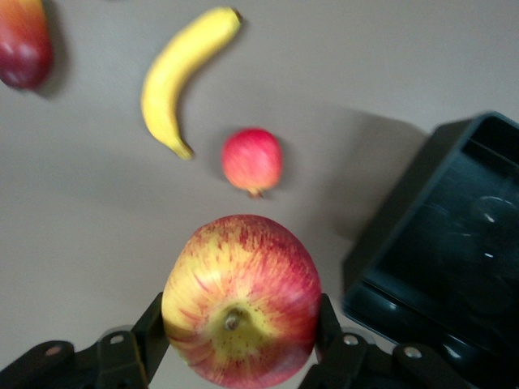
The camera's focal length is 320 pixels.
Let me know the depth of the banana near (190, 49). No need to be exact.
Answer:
37 cm
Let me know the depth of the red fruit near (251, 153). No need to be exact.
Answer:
36 cm
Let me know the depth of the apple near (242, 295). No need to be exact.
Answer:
12 cm
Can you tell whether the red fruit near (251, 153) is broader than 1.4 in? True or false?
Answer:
true
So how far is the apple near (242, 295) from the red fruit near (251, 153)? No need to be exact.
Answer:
25 cm
